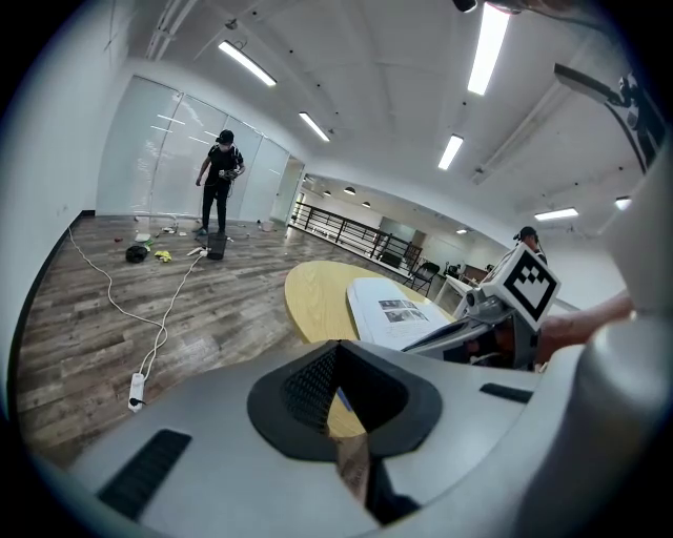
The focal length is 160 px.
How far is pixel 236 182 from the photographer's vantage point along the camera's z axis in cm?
318.4

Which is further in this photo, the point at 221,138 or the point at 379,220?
the point at 379,220

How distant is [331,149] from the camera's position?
4.70 meters

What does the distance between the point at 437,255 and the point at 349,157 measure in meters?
4.39

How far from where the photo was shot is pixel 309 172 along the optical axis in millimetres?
5151

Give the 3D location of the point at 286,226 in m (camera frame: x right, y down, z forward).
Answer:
(-1.756, -1.368, 5.239)

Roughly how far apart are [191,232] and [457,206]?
19.843ft

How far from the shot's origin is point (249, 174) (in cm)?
340.8

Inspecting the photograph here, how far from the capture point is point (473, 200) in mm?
3451

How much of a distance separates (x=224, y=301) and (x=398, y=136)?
16.345 ft

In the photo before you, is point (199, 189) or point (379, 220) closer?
point (199, 189)

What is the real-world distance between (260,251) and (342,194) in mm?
4482

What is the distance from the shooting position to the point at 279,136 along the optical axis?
3463 millimetres

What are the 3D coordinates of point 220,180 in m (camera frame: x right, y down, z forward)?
(-1.911, -1.404, 2.058)

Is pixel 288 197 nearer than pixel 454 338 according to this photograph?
No

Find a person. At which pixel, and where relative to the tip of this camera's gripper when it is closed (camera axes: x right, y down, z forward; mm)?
(220, 188), offset (-1958, -1346, 2028)

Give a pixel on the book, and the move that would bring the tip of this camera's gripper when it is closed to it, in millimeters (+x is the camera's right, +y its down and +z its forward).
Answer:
(394, 313), offset (101, 38, 178)

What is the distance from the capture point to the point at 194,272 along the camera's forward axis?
1212 millimetres

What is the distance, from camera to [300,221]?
565.9cm
